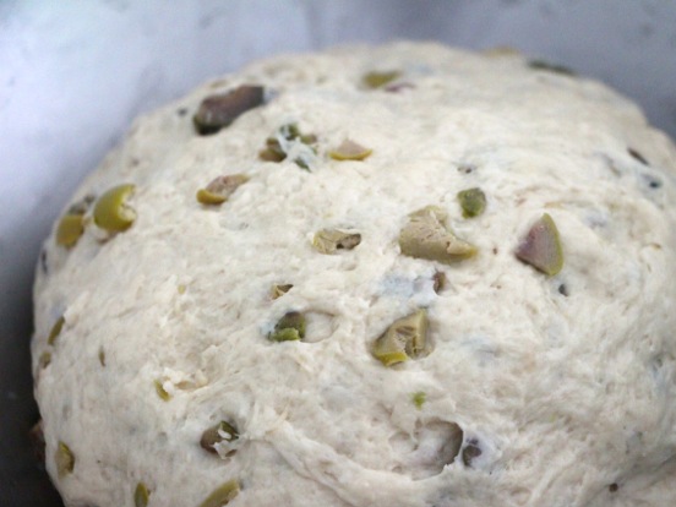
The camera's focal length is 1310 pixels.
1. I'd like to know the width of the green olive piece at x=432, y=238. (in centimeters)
Roughly 1.1 cm
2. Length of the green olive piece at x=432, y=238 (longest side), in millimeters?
Roughly 16 mm
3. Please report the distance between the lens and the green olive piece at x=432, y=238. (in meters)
Roughly 0.279 m
